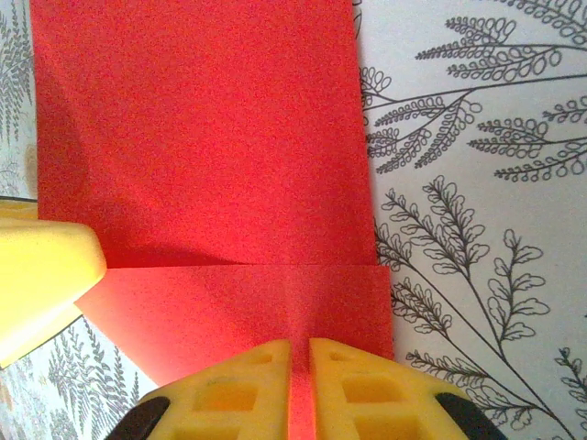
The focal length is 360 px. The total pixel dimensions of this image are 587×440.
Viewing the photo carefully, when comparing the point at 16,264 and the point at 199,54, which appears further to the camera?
the point at 199,54

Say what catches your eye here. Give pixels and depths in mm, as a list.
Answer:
- sheet (202, 137): 110 mm

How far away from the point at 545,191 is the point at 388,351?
0.165ft

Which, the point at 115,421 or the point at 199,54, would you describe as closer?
the point at 199,54

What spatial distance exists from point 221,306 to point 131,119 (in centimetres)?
7.2

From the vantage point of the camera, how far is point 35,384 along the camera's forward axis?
30.8cm

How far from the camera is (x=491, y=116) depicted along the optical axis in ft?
0.229

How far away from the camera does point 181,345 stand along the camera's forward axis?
0.116 meters

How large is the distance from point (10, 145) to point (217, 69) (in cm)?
25.6

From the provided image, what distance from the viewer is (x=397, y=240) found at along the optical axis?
0.279 feet

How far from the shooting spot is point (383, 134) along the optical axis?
84 millimetres

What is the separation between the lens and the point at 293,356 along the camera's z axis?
99 mm

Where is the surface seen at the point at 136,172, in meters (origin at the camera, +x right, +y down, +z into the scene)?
(-0.055, -0.016, 0.124)

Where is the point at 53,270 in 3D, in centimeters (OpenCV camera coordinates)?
(-6.1, 1.3, 8.9)

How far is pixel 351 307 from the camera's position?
9.2 cm

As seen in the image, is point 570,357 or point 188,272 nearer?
point 570,357

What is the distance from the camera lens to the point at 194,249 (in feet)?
0.372

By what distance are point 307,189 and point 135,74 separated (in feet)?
0.253
